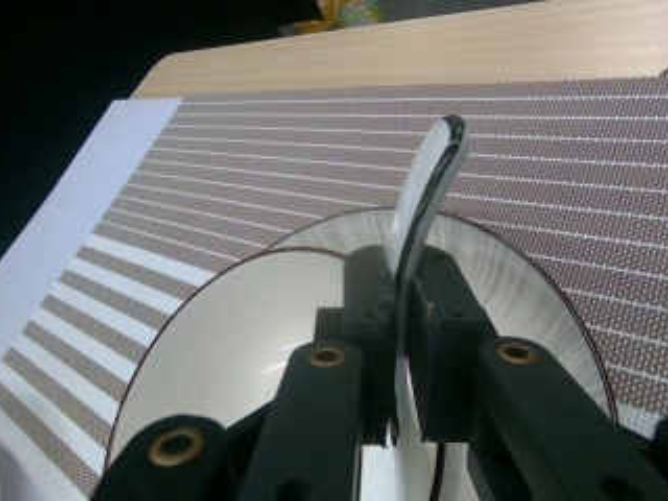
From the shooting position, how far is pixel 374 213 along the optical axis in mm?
203

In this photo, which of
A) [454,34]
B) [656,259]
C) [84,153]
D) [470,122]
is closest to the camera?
[656,259]

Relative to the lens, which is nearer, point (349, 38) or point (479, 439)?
point (479, 439)

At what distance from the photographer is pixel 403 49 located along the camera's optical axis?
344 mm

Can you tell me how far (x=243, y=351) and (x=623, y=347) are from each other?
14.2 centimetres

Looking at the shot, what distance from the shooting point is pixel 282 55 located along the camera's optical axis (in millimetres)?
420

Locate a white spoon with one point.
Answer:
[426,193]

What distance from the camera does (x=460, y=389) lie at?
7.8 cm

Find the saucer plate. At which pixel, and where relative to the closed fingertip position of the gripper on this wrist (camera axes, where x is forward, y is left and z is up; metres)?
(527, 282), offset (0.046, -0.055, -0.005)

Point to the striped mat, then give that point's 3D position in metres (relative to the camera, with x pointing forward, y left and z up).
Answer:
(639, 157), at (0.191, -0.133, 0.040)

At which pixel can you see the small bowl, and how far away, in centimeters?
[224,345], 17.7 centimeters

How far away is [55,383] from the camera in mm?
301

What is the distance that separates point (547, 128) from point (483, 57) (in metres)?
0.105

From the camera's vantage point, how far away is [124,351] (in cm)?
28.4

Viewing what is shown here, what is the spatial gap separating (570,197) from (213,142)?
0.262m

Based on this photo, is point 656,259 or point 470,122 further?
point 470,122

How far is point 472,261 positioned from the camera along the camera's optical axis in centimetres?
17.9

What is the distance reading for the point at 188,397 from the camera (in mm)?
172

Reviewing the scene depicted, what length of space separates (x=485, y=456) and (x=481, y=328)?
0.020m

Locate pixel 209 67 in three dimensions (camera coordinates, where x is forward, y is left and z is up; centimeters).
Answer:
(47.7, 12.9, 19.0)

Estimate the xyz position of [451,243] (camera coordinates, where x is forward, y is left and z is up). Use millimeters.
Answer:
(185, -49, 3)
